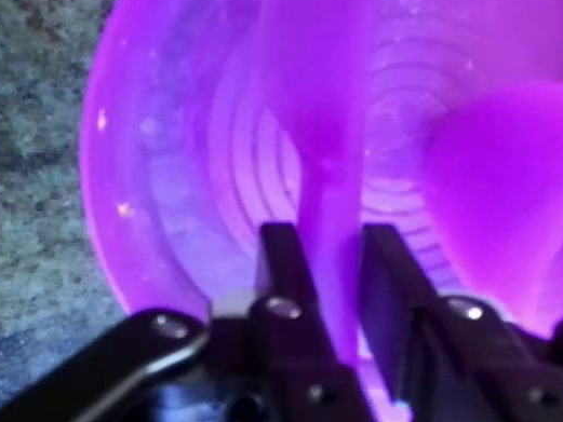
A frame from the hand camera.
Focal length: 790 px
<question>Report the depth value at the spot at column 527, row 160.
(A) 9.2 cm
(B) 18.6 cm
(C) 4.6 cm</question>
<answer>B</answer>
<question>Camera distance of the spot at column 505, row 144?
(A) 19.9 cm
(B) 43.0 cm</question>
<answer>A</answer>
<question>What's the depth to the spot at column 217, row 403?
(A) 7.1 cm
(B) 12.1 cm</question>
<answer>B</answer>
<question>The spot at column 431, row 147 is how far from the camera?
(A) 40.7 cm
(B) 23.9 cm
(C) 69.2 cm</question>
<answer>B</answer>
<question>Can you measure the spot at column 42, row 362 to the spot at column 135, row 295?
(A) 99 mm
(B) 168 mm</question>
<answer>A</answer>
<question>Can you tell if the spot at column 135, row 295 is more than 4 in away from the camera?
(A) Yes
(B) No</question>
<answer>A</answer>
